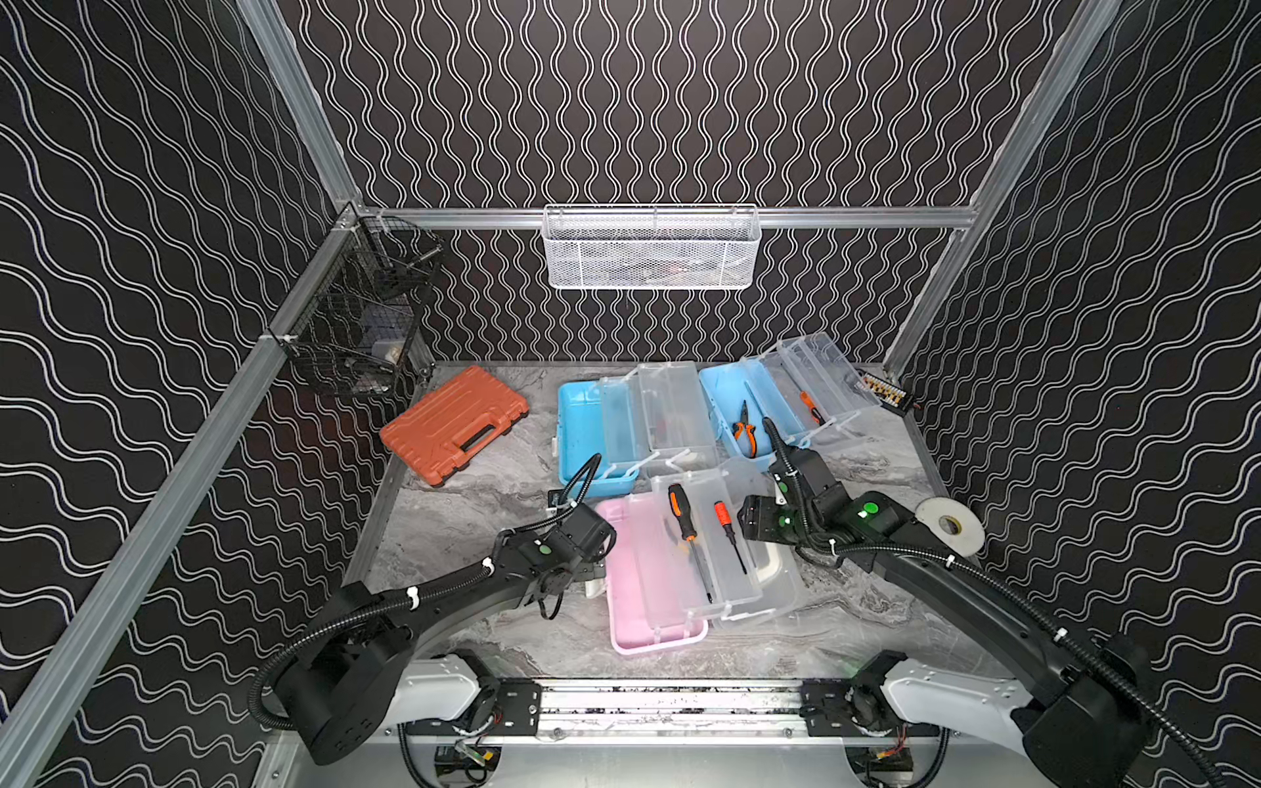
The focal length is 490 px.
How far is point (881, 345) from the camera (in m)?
1.220
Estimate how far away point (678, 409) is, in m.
0.980
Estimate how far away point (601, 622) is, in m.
0.843
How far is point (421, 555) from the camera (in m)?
0.920
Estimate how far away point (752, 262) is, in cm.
91.9
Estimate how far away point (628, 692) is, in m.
0.787
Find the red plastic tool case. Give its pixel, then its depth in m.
(439, 435), 1.028 m
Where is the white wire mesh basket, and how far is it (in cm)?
(630, 241), 60.8 cm
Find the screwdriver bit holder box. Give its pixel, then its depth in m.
(892, 396), 1.136 m
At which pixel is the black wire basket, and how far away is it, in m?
(362, 311), 0.968 m
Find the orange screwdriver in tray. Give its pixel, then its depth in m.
(804, 396), 1.035 m
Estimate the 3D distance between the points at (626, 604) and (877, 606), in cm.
44.0
